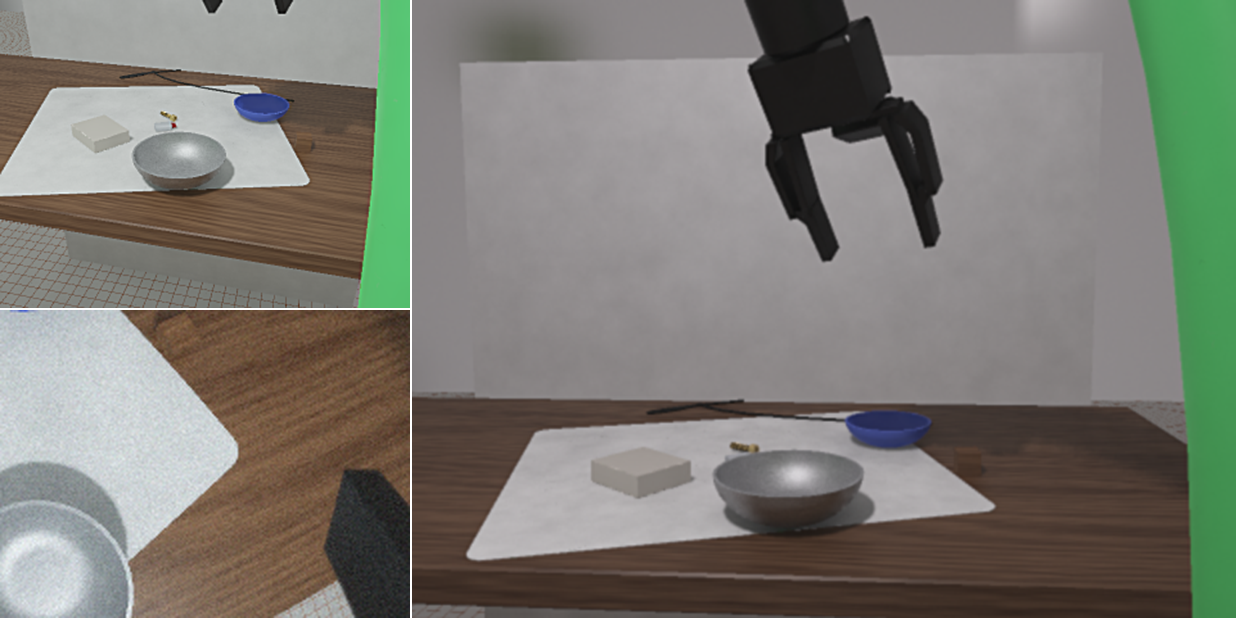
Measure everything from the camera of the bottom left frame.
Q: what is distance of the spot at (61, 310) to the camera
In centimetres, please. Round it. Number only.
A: 31
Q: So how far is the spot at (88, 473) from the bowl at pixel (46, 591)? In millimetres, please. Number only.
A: 94
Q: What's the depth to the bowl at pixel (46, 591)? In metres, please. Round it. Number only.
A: 0.30
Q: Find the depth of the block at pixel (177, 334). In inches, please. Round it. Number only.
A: 12
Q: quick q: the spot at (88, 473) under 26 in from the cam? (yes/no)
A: Yes.
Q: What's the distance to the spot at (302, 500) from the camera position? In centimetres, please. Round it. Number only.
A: 35
